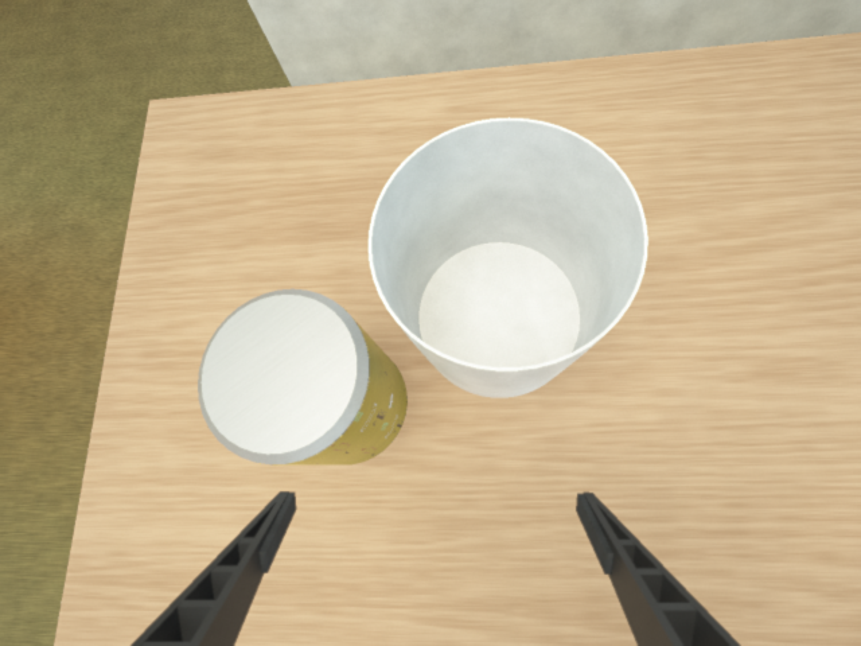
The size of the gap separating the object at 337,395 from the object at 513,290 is 1.5 cm.
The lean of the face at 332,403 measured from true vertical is 90 degrees.
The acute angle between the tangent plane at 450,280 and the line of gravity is 90 degrees.
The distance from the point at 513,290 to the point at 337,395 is 15.0 cm.
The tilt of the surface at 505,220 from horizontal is 87 degrees.
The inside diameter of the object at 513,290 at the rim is 10.8 cm.
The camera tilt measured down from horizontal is 73 degrees.
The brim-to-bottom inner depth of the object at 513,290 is 11.1 cm.
